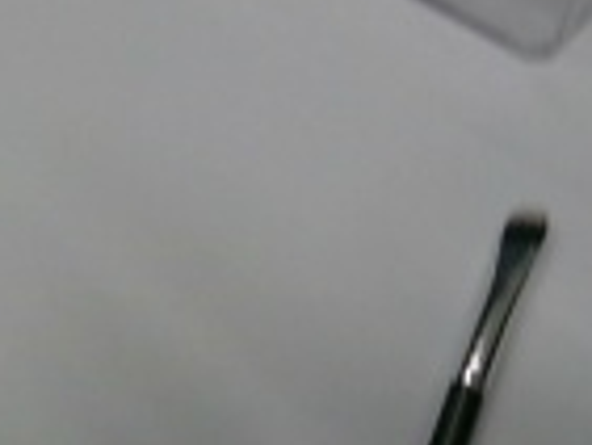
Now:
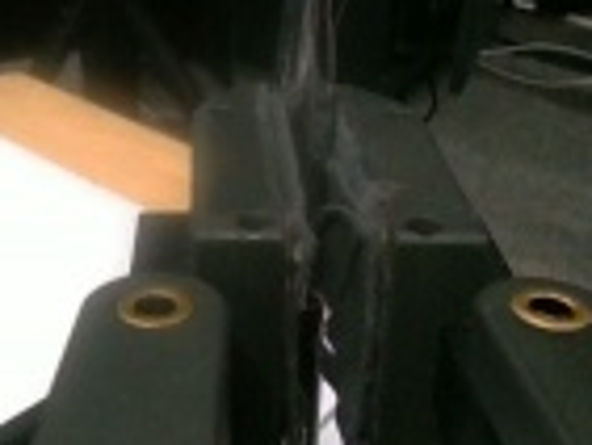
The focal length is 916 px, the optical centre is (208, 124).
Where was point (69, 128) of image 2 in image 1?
out of view
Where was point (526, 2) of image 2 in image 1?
out of view
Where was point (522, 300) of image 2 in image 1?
on the gripper
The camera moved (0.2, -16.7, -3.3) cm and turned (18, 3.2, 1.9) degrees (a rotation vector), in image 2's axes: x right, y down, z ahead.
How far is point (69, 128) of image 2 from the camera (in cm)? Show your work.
In image 1: out of view, so can't triangulate
Estimated depth ≈ 69.6 cm
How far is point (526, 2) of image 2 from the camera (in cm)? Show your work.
In image 1: out of view, so can't triangulate
Estimated depth ≈ 226.5 cm
